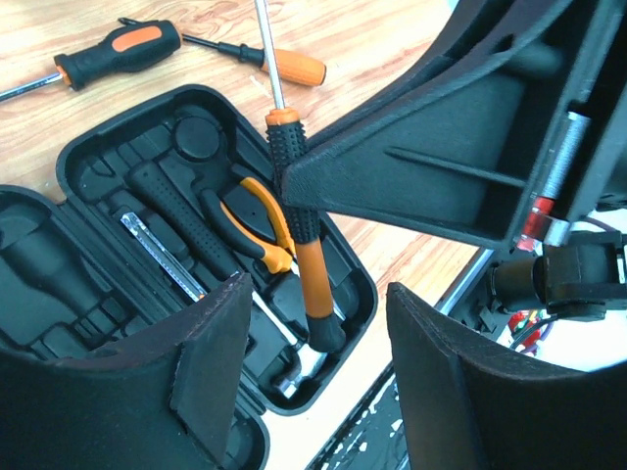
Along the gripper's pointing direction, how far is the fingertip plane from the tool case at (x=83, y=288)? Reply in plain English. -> Roughly 1.9 in.
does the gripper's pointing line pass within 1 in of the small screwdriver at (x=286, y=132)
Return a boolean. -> false
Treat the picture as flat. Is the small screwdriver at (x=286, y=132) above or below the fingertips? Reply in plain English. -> The small screwdriver at (x=286, y=132) appears above the fingertips in the picture.
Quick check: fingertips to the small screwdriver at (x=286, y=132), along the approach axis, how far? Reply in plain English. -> Roughly 0.8 in.
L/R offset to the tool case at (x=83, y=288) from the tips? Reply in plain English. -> Close to 6.1 in left.
